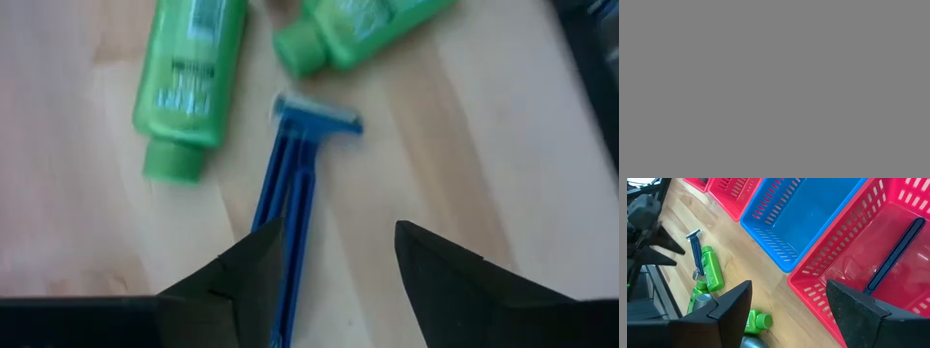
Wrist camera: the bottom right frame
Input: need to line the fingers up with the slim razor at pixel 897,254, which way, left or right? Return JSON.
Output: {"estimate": "right"}
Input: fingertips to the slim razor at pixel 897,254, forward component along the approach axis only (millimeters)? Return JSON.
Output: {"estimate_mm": 56}
